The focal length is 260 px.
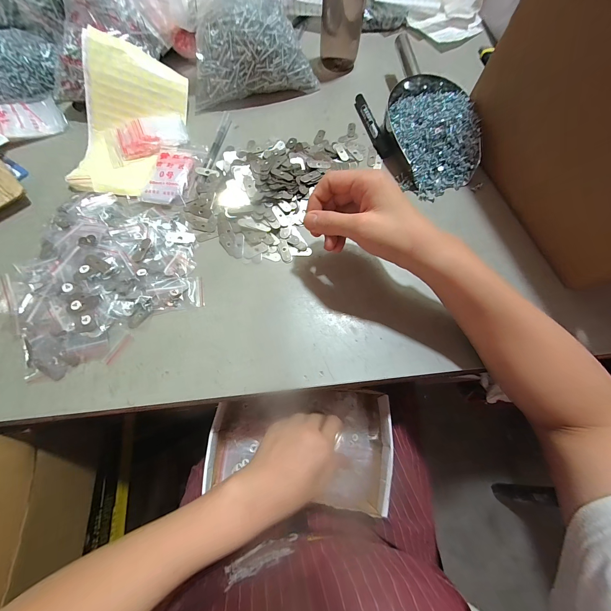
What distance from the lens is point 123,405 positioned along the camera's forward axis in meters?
0.26

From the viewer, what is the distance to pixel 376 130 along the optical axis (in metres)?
0.40

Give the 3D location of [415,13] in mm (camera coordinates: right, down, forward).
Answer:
(218, -578, 516)

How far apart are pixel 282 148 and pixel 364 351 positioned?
0.32 m

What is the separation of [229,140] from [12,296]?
1.089 ft

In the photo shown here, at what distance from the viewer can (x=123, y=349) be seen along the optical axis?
0.28 m

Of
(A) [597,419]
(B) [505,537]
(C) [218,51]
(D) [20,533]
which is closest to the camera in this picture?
(A) [597,419]

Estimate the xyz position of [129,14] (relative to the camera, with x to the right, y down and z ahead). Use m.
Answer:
(-0.264, -0.438, 0.393)

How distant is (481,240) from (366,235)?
21.6 cm

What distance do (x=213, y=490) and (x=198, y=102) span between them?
0.54 meters

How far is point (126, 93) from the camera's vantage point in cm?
37.2

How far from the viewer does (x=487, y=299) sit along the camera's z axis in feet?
0.76

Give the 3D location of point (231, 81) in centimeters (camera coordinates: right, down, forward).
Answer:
(-11.3, -34.1, 39.7)

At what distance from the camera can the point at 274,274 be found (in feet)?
1.04

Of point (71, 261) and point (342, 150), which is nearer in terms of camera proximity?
point (71, 261)

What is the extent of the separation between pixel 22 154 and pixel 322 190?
455 mm

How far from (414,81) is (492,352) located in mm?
422

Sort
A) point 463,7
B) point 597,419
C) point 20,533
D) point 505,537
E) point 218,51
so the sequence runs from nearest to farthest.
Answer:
point 597,419
point 20,533
point 218,51
point 463,7
point 505,537

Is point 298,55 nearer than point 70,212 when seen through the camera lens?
No

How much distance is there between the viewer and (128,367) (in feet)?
0.91

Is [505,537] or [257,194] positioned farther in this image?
[505,537]

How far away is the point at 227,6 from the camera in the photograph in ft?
1.19

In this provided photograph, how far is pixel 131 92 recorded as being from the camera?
372mm
